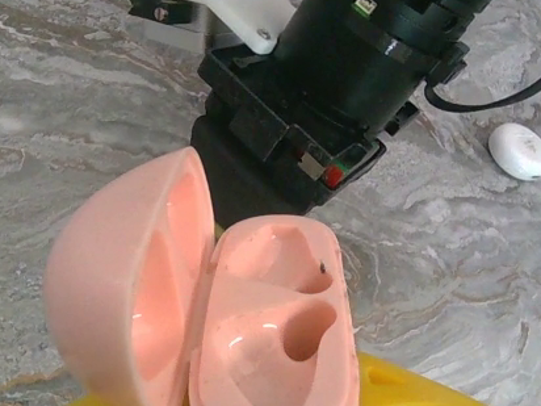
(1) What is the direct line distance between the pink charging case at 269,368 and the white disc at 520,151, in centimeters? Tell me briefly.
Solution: approx 37.2 cm
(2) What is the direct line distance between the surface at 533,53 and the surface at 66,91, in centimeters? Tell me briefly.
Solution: approx 47.4 cm
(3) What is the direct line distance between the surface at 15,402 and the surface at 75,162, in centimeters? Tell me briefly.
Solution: approx 12.0 cm
